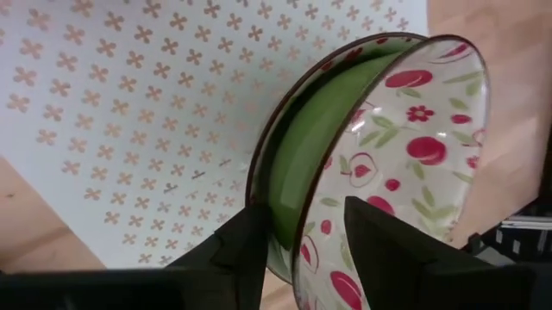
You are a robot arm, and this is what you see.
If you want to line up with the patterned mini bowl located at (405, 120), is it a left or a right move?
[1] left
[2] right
2
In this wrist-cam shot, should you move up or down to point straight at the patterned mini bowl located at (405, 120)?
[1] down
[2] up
2
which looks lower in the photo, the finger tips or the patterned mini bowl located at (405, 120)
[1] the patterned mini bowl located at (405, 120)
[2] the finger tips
2
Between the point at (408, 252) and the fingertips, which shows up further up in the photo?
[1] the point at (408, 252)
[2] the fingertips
2
